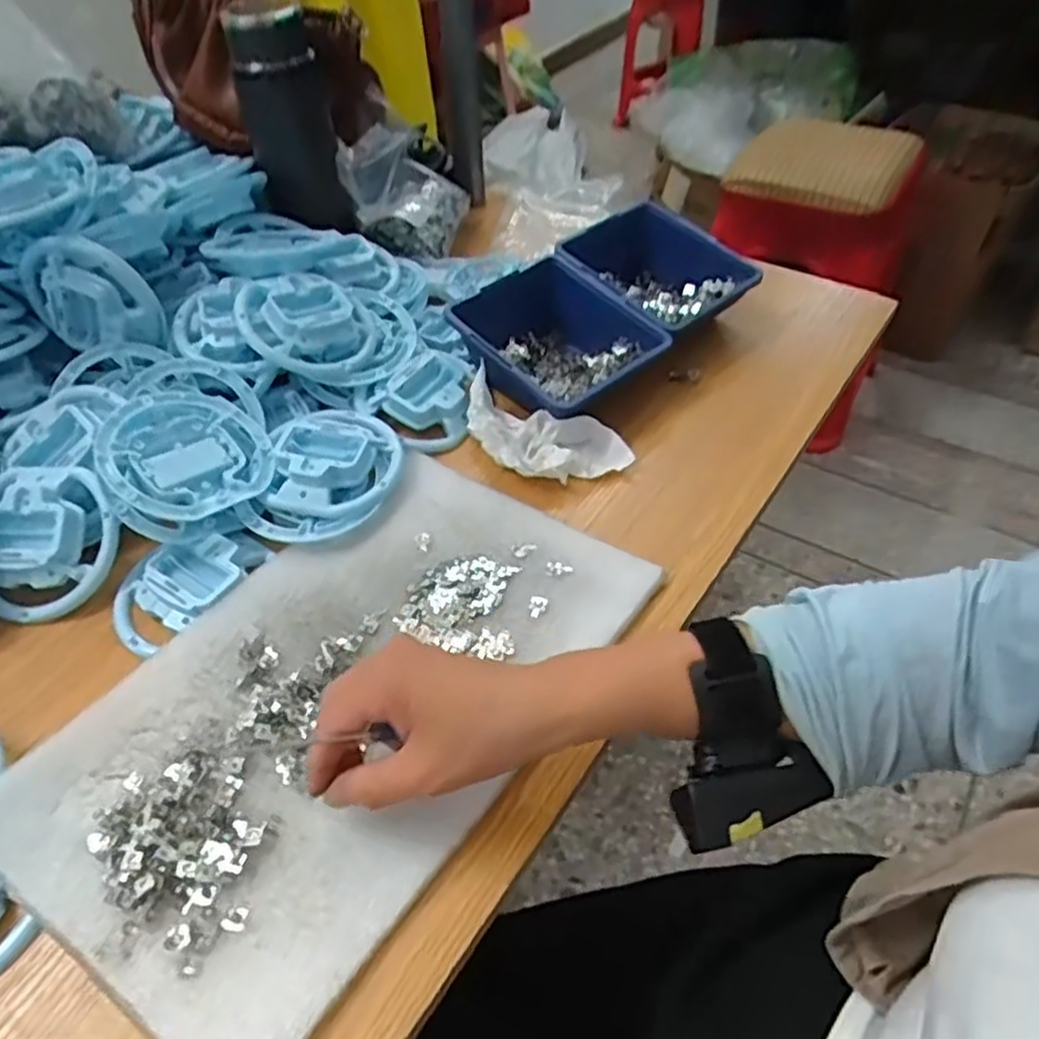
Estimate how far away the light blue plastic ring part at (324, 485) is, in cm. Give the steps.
Edges: (245, 524), (397, 436)
Physical size ≈ 12.2 cm
Size in pixels = √((397 − 245)² + (524 − 436)²) = 176 px
Focal length ≈ 720 px
Distance from the camera = focal length × physical size / size in pixels = 720 × 12.2 / 176 = 49.9 cm
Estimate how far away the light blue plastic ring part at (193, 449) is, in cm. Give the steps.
Edges: (95, 457), (271, 457)
Physical size ≈ 11.6 cm
Size in pixels = 271 − 95 = 176 px
Distance from the camera = focal length × physical size / size in pixels = 720 × 11.6 / 176 = 47.5 cm
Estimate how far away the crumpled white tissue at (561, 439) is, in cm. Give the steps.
Edges: (470, 387), (631, 465)
Physical size ≈ 13.1 cm
Size in pixels = √((631 − 470)² + (465 − 387)²) = 179 px
Distance from the camera = focal length × physical size / size in pixels = 720 × 13.1 / 179 = 52.7 cm
